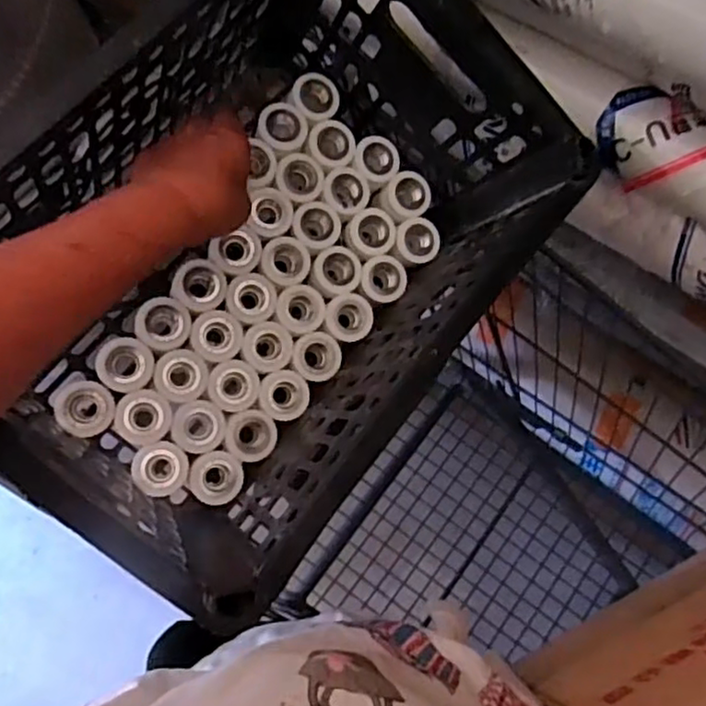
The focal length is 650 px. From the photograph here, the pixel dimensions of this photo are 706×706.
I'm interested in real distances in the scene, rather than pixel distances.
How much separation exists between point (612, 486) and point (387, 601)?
33.8 cm

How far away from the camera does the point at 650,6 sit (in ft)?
1.453

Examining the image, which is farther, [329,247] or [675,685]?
[329,247]

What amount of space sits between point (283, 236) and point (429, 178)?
0.139 meters

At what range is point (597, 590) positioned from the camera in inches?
32.56

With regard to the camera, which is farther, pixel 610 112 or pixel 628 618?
pixel 610 112

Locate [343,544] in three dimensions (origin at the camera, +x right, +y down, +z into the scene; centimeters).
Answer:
(-1.4, 27.1, 91.6)

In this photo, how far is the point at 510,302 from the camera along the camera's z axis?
74.8 centimetres

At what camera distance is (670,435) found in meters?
0.706

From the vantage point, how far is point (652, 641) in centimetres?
43.2

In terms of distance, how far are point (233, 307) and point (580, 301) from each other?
354 millimetres

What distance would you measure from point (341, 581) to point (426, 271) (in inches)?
19.82

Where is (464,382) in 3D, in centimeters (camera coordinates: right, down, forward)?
(16.9, 4.6, 98.6)

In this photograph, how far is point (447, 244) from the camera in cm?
57.3

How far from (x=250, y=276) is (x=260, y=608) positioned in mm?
268

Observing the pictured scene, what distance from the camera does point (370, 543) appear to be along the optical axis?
2.952 feet

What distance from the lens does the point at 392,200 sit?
569 mm

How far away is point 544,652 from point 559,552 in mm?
391

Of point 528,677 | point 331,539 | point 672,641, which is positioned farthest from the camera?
point 331,539

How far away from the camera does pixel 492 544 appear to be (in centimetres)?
87.3

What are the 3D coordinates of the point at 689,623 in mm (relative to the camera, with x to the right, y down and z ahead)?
(228, 183, 439)

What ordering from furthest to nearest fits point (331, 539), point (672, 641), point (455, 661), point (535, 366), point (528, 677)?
point (331, 539) > point (535, 366) > point (528, 677) > point (672, 641) > point (455, 661)

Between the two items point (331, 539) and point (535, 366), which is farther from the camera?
point (331, 539)
